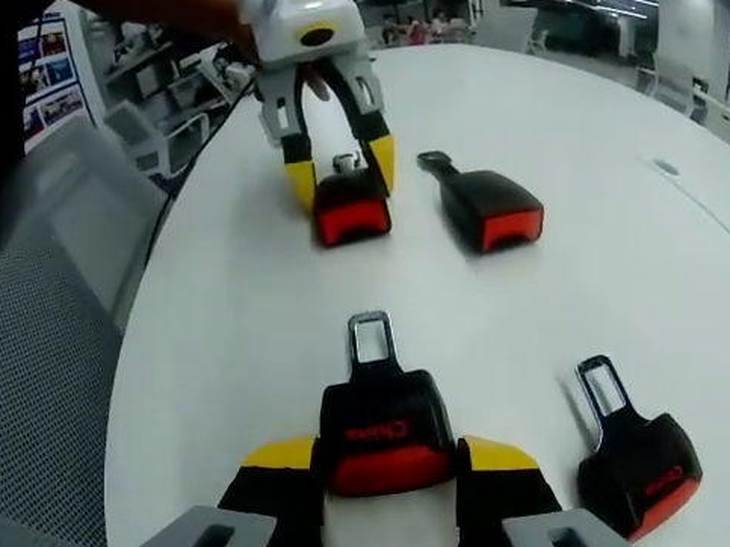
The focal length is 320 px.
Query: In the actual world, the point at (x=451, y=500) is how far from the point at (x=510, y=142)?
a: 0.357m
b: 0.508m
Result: a
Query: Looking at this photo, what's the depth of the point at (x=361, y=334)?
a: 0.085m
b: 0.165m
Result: b
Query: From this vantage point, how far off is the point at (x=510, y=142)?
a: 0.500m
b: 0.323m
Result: b
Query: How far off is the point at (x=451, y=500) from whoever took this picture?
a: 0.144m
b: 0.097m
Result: b
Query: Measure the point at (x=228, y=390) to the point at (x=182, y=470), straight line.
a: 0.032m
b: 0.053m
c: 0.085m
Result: b
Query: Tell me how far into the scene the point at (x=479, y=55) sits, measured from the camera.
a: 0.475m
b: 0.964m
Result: b
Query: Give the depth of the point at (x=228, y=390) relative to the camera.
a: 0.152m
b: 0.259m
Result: a
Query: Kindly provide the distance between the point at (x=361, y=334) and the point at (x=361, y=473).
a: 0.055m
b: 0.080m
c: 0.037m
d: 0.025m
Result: b
